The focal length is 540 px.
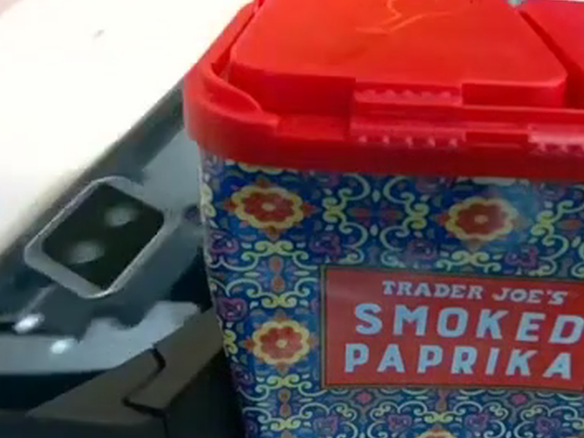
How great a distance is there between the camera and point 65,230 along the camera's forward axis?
0.224 meters

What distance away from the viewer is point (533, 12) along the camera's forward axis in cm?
6.8

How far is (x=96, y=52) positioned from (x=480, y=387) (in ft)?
0.687

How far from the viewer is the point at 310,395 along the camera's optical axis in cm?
7.2

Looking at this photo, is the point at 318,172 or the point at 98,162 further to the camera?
the point at 98,162

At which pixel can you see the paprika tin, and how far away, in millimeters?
(490, 235), 52 millimeters

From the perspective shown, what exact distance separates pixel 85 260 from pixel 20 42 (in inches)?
3.16

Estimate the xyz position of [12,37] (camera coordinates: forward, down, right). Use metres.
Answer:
(0.202, -0.063, -0.095)

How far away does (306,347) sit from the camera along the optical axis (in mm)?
67

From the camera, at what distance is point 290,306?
0.063m

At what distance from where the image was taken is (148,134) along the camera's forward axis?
10.34 inches

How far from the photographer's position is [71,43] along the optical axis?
0.219m

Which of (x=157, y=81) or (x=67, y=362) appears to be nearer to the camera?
(x=67, y=362)

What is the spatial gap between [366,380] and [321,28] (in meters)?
0.044

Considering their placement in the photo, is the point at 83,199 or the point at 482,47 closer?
the point at 482,47

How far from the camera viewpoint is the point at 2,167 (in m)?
0.217

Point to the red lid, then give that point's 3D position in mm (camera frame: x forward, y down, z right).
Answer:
(482, 61), at (52, -16, 19)

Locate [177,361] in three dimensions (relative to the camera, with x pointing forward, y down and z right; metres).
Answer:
(0.074, 0.019, -0.014)
